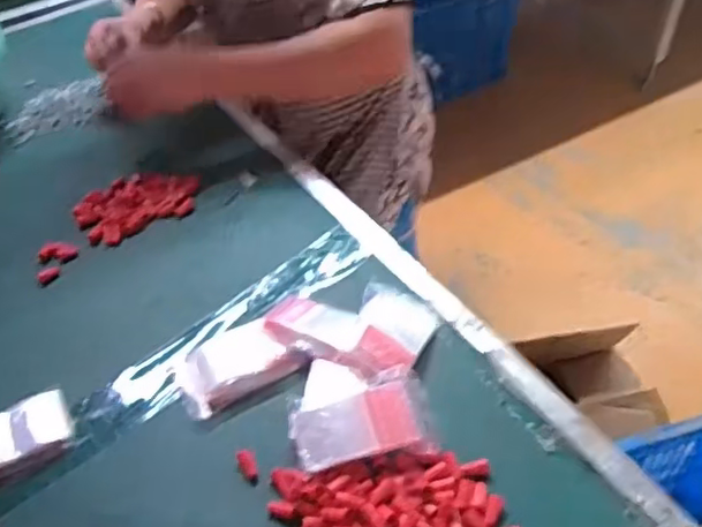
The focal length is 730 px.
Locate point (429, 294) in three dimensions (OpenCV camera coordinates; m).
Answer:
(0.074, 0.030, 0.720)

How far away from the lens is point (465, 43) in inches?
91.51

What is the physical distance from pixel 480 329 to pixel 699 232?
1.292m

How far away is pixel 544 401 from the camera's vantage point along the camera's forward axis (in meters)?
0.634

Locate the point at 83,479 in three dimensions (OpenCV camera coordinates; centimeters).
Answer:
(-22.3, 17.9, 59.2)

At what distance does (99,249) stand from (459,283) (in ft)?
3.671

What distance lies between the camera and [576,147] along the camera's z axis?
2.030 metres

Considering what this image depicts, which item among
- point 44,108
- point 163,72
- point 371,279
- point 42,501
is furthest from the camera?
point 44,108

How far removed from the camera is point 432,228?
5.775ft

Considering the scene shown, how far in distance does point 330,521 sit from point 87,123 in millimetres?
637

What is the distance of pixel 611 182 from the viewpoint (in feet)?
6.485

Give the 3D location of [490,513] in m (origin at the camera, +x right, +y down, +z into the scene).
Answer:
(0.103, 0.189, 0.571)

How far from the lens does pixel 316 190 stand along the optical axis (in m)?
0.841

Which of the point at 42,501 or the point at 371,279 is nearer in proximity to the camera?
the point at 42,501

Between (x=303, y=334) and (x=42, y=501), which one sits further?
(x=303, y=334)

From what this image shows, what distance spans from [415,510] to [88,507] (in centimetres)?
25.9

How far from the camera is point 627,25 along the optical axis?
2.229m

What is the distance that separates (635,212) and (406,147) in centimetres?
99.7

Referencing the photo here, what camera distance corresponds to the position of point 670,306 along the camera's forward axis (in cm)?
174.0

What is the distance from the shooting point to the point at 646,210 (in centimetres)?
192.3

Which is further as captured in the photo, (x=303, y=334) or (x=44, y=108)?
(x=44, y=108)

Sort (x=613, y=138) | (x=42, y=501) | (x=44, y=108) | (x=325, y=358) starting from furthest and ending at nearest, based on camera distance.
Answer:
(x=613, y=138)
(x=44, y=108)
(x=325, y=358)
(x=42, y=501)

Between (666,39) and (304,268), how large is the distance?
182.0cm
